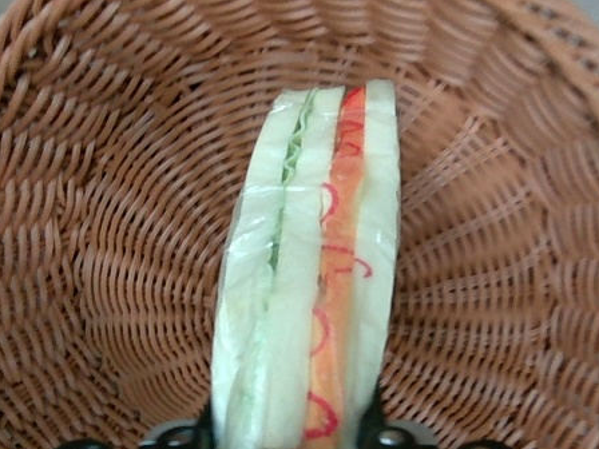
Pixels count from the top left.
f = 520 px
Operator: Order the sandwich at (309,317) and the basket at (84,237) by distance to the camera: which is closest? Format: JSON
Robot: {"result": "sandwich"}
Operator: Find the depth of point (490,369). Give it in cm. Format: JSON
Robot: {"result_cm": 22.2}
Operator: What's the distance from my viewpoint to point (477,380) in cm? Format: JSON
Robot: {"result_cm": 22.3}
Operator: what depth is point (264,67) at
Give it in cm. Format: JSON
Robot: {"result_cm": 21.7}
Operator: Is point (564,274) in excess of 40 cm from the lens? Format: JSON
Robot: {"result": false}
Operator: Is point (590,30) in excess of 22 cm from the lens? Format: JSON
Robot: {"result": false}
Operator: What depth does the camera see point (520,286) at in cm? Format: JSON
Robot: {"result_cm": 21.3}
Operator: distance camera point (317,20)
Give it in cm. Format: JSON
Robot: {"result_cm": 19.8}
